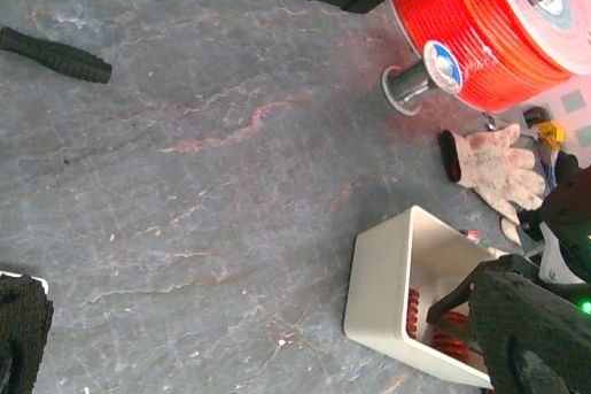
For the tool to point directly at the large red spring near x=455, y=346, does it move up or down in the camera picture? Down.
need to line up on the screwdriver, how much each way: 14.4cm left, 0.1cm up.
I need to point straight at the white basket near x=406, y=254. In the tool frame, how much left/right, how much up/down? 10.9cm right, 14.6cm down.
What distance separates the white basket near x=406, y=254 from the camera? Approx. 35.0cm.
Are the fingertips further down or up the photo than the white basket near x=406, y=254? Down.
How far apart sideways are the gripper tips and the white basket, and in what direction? 10.9cm right.
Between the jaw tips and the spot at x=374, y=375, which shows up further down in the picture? The spot at x=374, y=375.
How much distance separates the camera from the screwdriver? Approx. 31.5cm.
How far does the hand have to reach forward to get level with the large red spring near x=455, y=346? Approx. 21.2cm.
